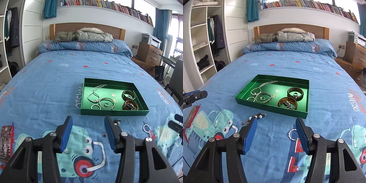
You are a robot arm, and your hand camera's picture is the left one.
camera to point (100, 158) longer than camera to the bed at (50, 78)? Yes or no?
No.
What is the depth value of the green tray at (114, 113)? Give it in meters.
Roughly 0.309 m.
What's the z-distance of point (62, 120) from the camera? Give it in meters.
Roughly 0.282 m.
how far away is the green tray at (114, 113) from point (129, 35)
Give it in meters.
Roughly 1.973 m.
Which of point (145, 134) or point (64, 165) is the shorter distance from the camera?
Point (64, 165).
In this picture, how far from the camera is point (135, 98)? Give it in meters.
Roughly 0.422 m.
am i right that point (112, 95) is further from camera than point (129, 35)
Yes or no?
No.
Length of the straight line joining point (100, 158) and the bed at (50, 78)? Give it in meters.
Roughly 0.494 m.
